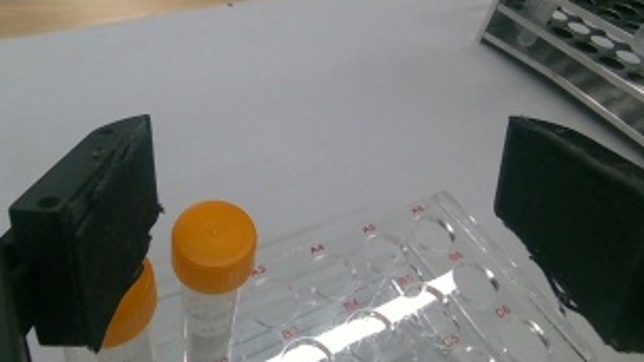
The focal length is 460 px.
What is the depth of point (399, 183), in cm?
29.9
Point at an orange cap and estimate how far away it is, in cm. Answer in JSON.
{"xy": [215, 236], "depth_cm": 11.0}
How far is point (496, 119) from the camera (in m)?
0.361
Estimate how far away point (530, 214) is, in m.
0.090
